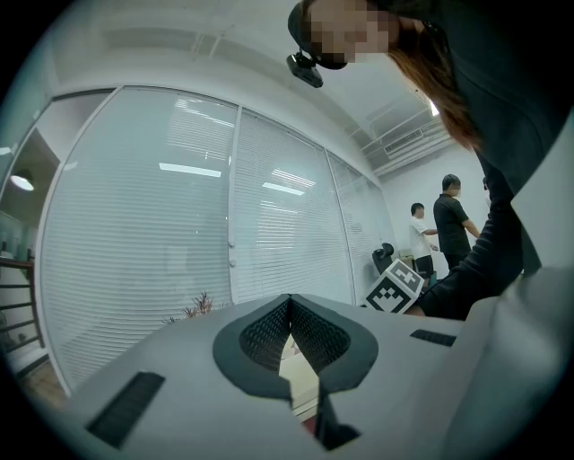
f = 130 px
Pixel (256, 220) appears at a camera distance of 80.7 cm.
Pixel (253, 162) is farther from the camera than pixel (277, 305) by 81.2 cm.
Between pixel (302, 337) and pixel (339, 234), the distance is 130.0 cm.
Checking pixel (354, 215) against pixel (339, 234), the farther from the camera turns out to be pixel (354, 215).
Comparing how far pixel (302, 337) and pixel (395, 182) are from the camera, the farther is pixel (395, 182).
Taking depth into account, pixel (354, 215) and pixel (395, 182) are 235.8 cm apart.
